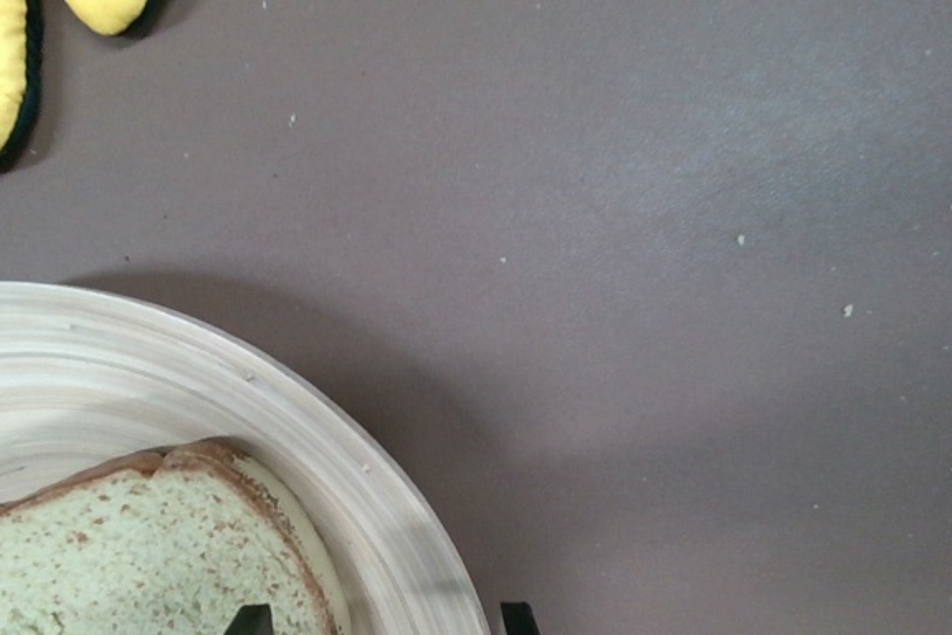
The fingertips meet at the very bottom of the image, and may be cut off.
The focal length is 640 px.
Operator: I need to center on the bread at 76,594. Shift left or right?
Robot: I'd say left.
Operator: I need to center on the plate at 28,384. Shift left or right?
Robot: I'd say left.
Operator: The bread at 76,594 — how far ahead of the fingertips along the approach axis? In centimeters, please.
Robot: I'd say 4 cm.
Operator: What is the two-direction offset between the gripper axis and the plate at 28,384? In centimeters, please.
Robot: Move 12 cm to the left and 6 cm up.
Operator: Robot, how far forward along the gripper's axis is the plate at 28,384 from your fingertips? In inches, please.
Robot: Approximately 2 in.
